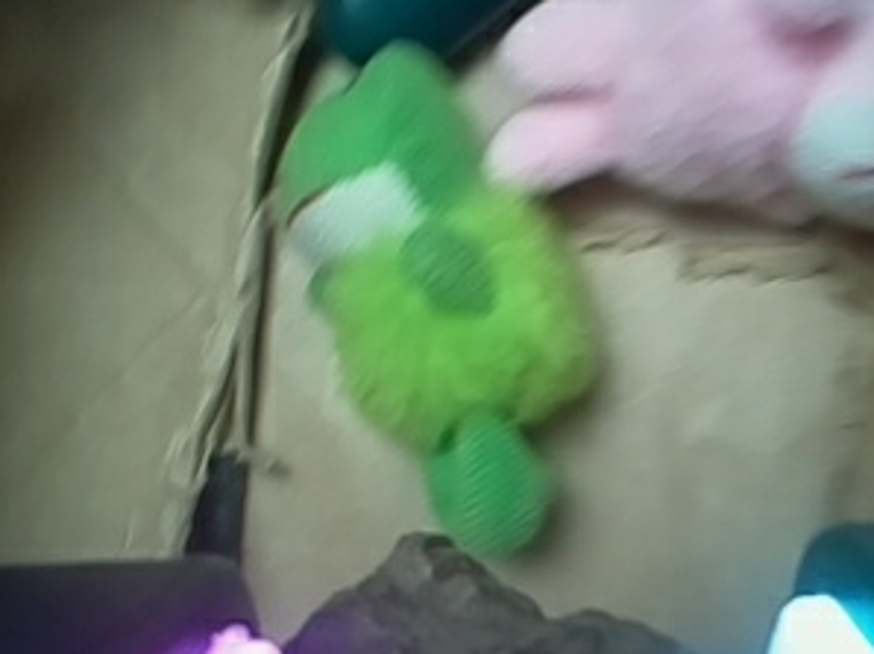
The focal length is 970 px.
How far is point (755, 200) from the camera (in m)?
0.156
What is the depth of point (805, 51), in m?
0.136
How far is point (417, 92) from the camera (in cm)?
15.1
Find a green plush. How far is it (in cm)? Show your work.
Pixel: (447, 280)
Edge pixels: (343, 375), (552, 229)
Size in the image = √((552 − 343)² + (375 − 229)²) = 255 px
Actual size ≈ 3.9 cm
Distance = focal length × actual size ÷ size in the image = 970 × 3.9 ÷ 255 = 14.8 cm
